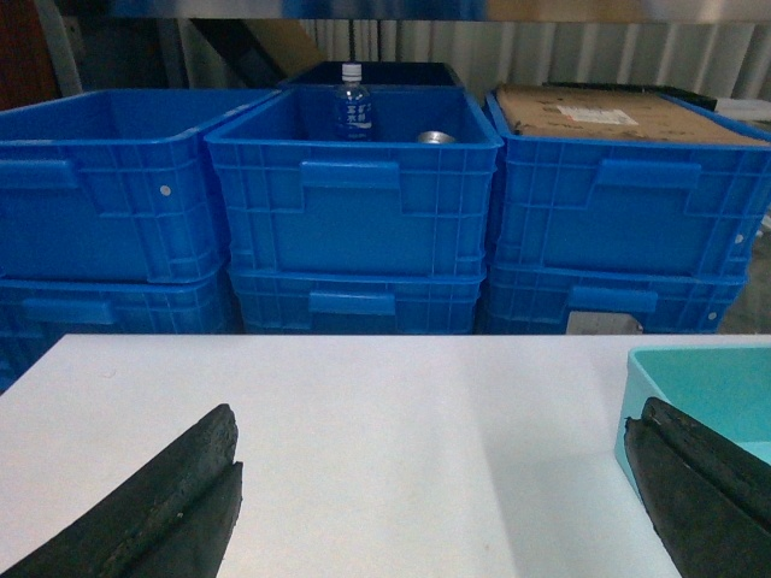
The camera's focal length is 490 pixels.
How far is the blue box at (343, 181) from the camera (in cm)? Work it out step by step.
Physical span ~ 29.1 cm
Endpoints: (220, 180), (489, 183)
Span in pixels = sqrt((489 - 220)**2 + (183 - 180)**2) = 269 px
Depth = focal length * physical span / span in pixels = 490 * 29.1 / 269 = 53.0 cm
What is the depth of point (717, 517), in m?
0.080
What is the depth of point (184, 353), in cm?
53.7
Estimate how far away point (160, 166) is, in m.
0.484
